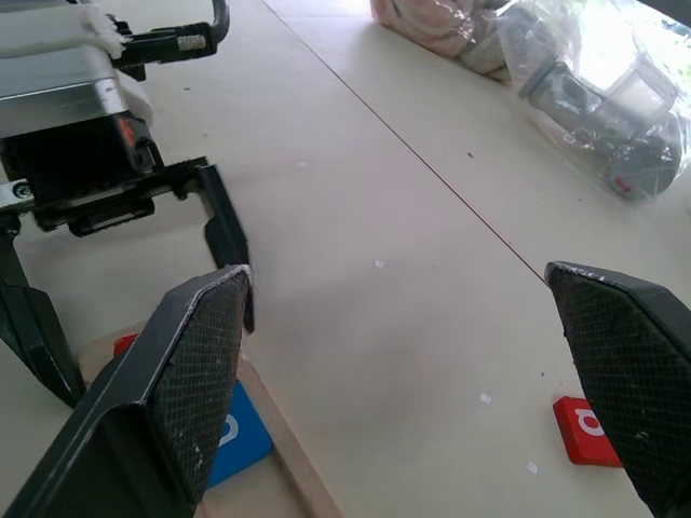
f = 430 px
camera range to the spot at pixel <649, 308> ... 69 millimeters
range to the spot at pixel <258, 29> ... 438 millimeters
distance from camera to the spot at pixel <104, 79> ... 116 millimeters
camera-to-spot at pixel <565, 86> distance ... 376 millimeters
